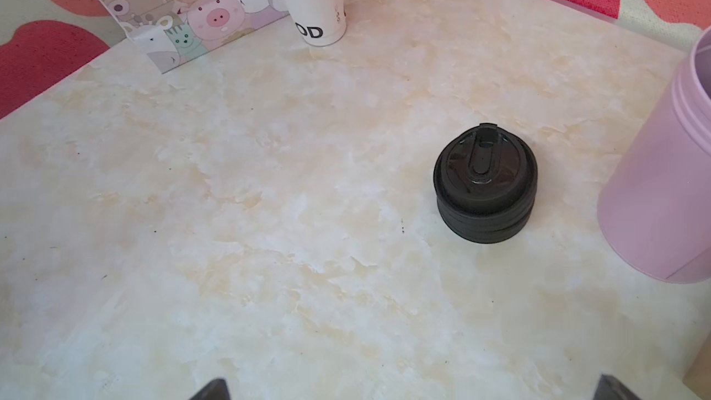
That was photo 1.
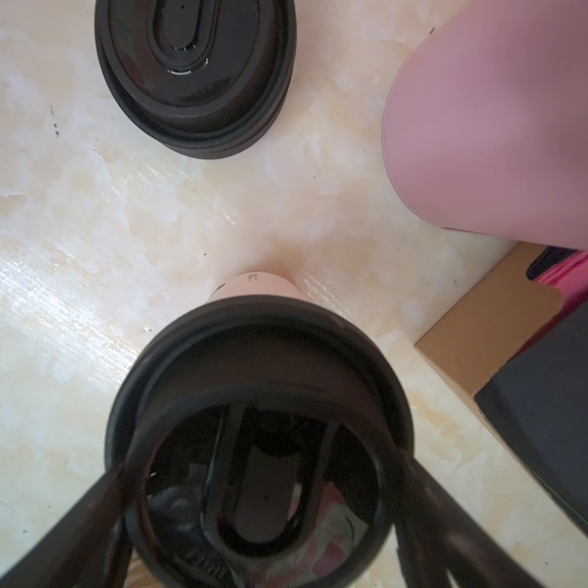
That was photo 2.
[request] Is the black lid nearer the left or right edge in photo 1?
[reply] right
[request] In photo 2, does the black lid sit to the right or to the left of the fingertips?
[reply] left
